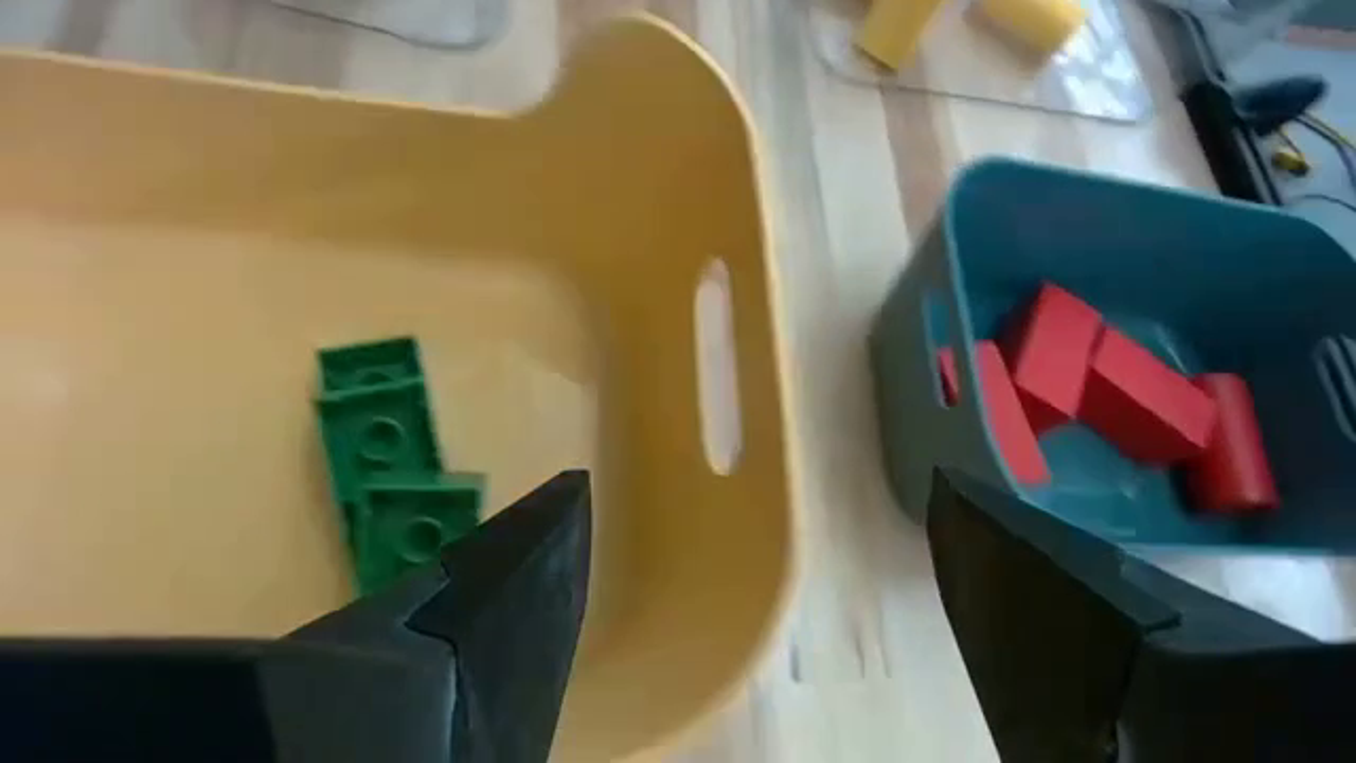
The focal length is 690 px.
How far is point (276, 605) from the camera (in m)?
0.211
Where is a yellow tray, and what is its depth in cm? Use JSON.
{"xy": [246, 223], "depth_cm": 24.4}
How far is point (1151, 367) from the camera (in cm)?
30.3
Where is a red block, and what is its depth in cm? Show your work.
Location: (1147, 410)
Edges: (1089, 368), (1201, 448)
Size in pixels = √((1201 − 1089)² + (448 − 368)²) = 138 px
True size ≈ 5.8 cm
Distance from the camera = focal length × true size ÷ size in pixels = 690 × 5.8 ÷ 138 = 29.0 cm
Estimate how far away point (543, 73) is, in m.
0.325
